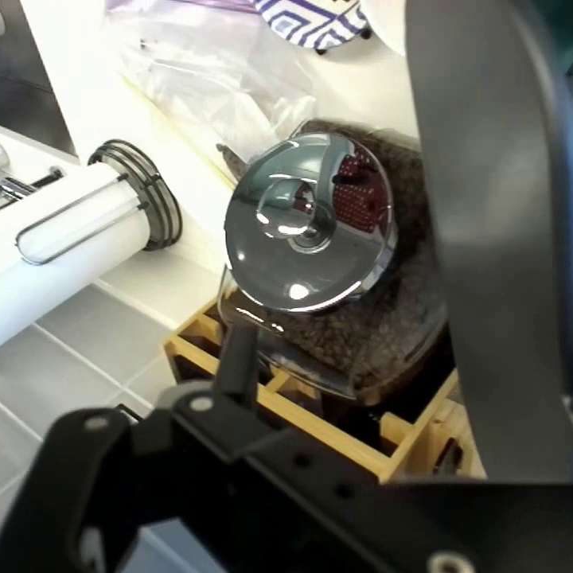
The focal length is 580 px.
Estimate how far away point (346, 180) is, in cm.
38.8
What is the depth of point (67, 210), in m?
0.698
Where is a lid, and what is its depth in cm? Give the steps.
Location: (309, 229)
Edge pixels: (299, 136), (319, 308)
Span in pixels = √((319 − 299)² + (308 − 136)²) = 173 px
Physical span ≈ 12.3 cm
Distance = focal length × physical span / span in pixels = 580 × 12.3 / 173 = 41.2 cm
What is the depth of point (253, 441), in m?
0.098
